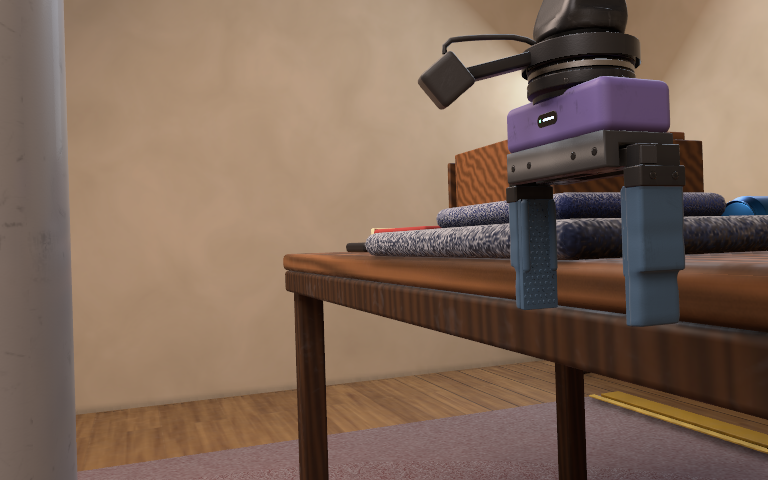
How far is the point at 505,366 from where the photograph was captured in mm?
3552

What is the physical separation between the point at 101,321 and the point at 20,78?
2.764 m

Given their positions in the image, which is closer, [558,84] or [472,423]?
[558,84]

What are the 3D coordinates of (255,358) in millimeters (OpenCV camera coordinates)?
(-630, 581, 3084)

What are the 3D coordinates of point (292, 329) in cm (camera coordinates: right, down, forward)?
(-45.9, 44.9, 315.4)

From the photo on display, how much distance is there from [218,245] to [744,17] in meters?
2.814

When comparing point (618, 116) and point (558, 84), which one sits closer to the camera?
point (618, 116)

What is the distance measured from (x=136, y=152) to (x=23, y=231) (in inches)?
108.99

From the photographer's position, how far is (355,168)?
3.290 meters

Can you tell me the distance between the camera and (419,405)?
276.4 centimetres

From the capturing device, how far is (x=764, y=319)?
35.8 cm

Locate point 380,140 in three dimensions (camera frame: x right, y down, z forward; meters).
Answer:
(-0.019, -0.529, 3.344)

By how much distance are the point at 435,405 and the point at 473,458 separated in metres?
0.721

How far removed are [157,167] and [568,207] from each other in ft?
8.718

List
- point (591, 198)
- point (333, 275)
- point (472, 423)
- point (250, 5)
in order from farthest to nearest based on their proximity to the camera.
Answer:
point (250, 5) > point (472, 423) > point (333, 275) > point (591, 198)

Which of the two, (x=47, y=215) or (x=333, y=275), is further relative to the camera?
(x=333, y=275)

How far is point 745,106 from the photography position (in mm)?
3114

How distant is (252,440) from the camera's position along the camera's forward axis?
2340 millimetres

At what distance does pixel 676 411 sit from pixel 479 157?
5.467 feet

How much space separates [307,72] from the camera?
3204 mm

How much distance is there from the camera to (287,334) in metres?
3.144

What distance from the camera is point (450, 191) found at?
147.0 cm

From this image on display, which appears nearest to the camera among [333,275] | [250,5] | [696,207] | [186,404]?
[696,207]
